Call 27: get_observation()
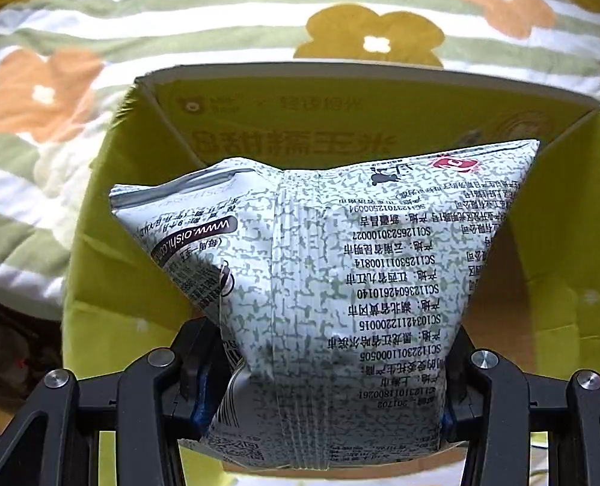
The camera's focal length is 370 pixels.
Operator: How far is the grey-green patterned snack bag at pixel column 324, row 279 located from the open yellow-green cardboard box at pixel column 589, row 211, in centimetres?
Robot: 23.7
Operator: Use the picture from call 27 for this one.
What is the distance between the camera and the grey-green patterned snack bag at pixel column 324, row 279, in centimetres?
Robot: 7.8
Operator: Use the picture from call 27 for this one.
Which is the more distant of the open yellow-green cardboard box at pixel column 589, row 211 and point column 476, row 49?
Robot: point column 476, row 49
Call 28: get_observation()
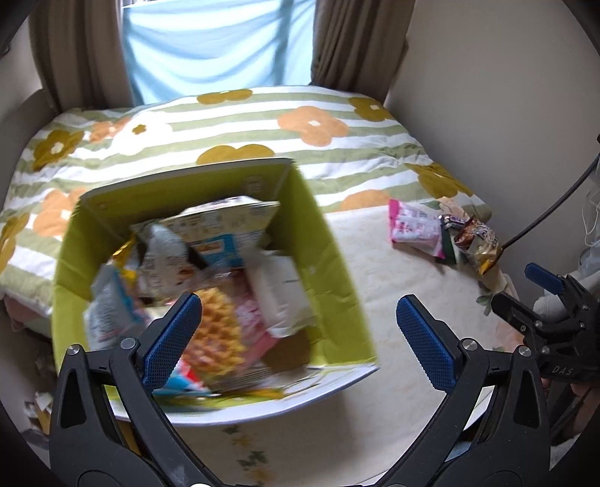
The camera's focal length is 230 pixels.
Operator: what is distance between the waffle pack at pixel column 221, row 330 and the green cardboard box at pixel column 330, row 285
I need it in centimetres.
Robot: 12.0
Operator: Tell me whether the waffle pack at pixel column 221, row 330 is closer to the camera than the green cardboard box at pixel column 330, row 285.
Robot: yes
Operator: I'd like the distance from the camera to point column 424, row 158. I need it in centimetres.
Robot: 86.7
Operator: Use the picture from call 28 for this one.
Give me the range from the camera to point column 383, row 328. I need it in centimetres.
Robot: 29.2
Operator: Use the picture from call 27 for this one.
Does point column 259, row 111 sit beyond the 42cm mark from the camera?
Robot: no
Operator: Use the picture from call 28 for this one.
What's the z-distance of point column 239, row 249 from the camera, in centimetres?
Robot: 26.1
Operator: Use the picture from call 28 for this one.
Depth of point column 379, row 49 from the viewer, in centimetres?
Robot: 102.1
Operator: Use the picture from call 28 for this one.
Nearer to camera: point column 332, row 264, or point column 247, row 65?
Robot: point column 332, row 264
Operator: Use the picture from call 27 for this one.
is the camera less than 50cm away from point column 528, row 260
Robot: yes
